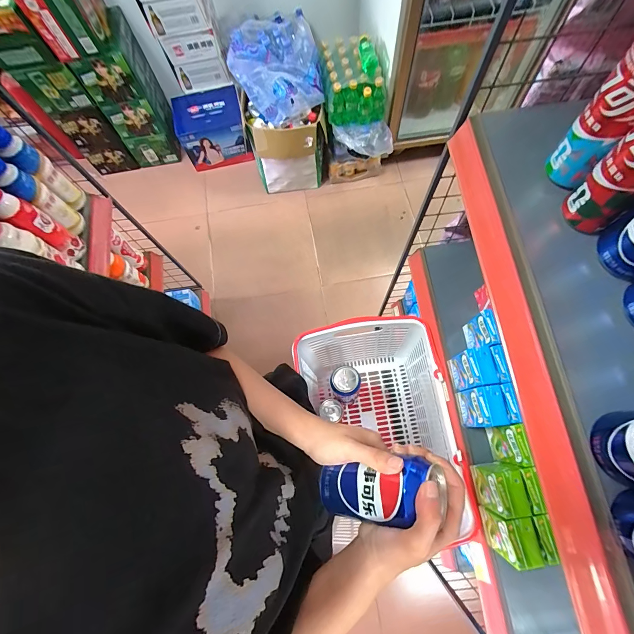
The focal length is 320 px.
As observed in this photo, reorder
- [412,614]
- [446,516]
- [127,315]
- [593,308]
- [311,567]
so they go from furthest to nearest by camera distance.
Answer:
[412,614], [593,308], [311,567], [446,516], [127,315]

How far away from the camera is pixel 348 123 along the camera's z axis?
4.787 ft

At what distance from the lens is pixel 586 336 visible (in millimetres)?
386

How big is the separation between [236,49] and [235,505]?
5.318ft

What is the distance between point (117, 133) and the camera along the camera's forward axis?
1.550 m

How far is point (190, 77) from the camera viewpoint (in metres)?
1.527

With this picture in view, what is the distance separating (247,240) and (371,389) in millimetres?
1044

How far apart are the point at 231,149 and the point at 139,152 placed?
449mm

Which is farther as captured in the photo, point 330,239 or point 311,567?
point 330,239

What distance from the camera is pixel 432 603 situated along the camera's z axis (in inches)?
43.42

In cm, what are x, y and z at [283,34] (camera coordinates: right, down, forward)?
(-12.7, -109.9, 133.2)

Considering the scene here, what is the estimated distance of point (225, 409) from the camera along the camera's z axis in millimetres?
272

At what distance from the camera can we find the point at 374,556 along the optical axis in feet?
0.876

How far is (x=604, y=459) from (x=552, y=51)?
1.550 ft

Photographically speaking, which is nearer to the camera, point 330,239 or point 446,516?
point 446,516

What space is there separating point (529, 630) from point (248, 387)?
61.9cm

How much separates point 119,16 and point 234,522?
1.928m

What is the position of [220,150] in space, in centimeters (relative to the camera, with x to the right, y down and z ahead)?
(-45.3, -78.7, 161.0)

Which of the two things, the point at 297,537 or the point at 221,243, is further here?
the point at 221,243

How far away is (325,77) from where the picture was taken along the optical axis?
140.2 centimetres

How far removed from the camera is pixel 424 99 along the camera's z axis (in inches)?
62.56

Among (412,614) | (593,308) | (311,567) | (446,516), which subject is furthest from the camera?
(412,614)

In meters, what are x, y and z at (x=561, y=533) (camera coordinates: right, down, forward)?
(0.315, 0.280, 0.389)
